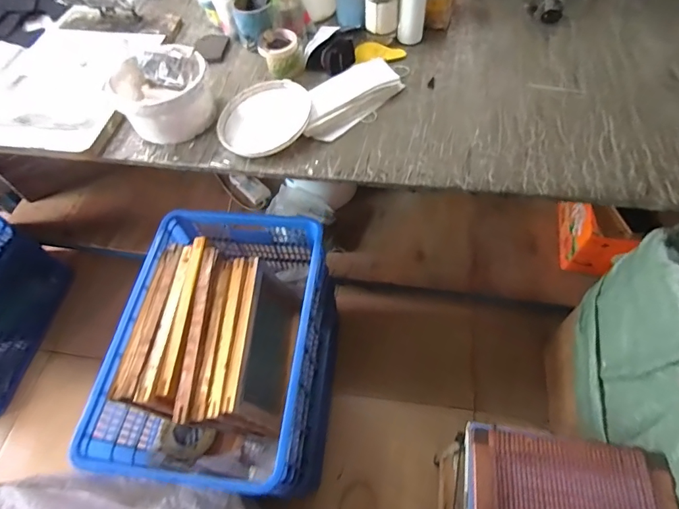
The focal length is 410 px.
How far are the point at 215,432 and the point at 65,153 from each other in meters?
0.74

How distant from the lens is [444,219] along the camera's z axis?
1.38m

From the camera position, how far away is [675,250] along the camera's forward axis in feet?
2.64

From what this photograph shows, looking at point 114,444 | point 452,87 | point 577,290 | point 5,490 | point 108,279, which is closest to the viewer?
point 5,490

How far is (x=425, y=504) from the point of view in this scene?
1.22 m

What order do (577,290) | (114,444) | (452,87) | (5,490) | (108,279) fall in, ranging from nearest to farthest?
(5,490)
(114,444)
(452,87)
(577,290)
(108,279)

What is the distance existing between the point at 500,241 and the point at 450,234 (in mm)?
198

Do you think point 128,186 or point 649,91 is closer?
point 649,91

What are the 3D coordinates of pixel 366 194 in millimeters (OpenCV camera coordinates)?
(101, -224, 1542)

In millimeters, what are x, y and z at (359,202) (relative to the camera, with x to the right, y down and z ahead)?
(75, -191, 1513)

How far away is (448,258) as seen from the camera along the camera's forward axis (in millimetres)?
1344

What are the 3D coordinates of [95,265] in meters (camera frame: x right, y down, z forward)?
(-0.932, 0.039, 1.595)

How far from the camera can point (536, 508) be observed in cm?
69.7

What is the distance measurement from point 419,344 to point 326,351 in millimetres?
411

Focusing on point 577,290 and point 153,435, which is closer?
point 153,435

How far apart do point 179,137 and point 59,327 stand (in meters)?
1.07

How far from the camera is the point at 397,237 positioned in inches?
55.87

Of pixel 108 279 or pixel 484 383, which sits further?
pixel 108 279

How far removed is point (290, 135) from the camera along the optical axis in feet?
2.89

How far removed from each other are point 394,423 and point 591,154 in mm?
986

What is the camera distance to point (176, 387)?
33.12 inches

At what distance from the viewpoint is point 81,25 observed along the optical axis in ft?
3.87

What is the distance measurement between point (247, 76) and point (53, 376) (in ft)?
4.19
